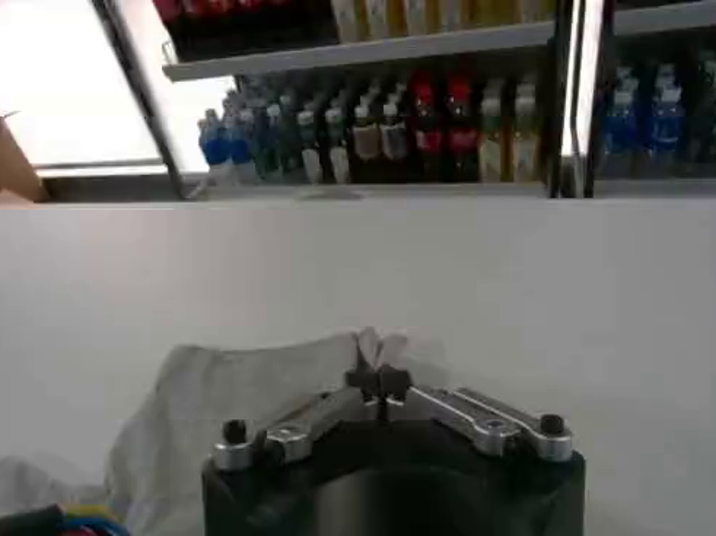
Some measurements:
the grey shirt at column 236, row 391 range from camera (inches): 9.1
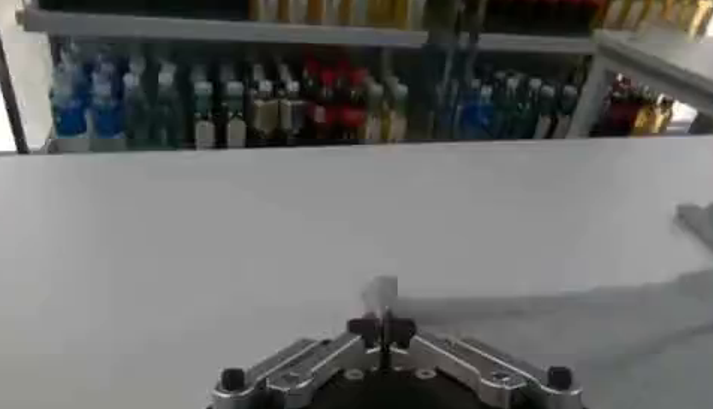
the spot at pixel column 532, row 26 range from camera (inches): 53.3
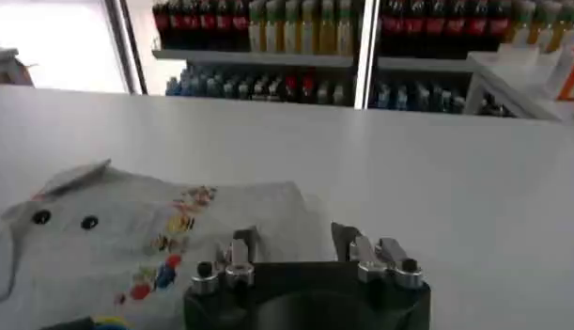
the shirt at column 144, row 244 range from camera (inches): 8.9
